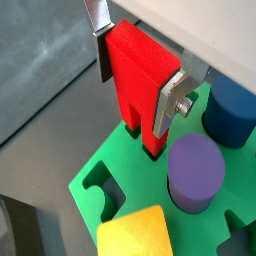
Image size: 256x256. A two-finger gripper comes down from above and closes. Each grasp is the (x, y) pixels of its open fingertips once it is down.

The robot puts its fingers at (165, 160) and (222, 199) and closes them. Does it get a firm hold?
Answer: Yes

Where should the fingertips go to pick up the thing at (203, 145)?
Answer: [[159, 164], [229, 195]]

